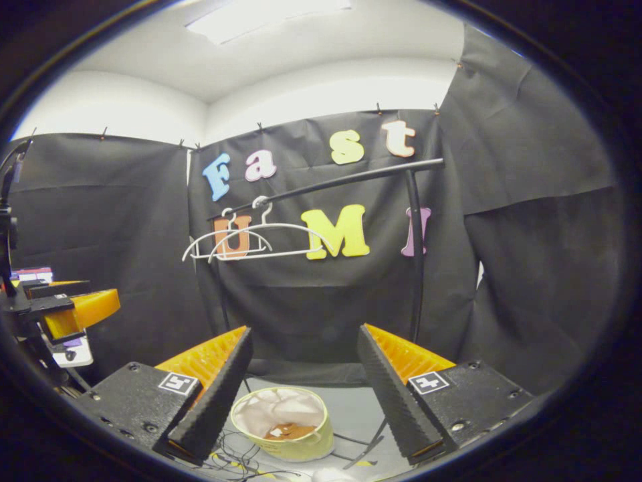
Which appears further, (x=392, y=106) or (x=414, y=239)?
(x=392, y=106)

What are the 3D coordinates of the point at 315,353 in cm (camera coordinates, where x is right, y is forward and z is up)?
(-1.8, 118.3, -79.4)

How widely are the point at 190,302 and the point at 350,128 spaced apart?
1.664 m

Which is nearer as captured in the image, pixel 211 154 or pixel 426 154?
pixel 426 154

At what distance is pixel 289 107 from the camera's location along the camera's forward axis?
164.9 centimetres

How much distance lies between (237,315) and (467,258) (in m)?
1.468

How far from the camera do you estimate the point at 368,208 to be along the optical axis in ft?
3.673

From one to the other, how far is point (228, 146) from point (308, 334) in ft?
5.076

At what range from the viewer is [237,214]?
126.8cm

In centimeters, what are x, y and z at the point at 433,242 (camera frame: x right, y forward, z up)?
(61.5, 106.9, -0.7)

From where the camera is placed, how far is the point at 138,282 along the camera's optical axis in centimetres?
96.0

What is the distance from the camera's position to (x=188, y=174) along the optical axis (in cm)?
137.2

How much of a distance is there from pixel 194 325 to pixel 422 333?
4.867 feet

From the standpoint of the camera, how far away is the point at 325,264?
1168mm

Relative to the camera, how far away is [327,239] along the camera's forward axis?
3.787ft

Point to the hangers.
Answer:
(249, 242)

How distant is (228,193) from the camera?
130.2 centimetres

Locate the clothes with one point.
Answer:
(289, 431)

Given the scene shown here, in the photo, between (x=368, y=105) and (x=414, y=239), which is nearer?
(x=414, y=239)
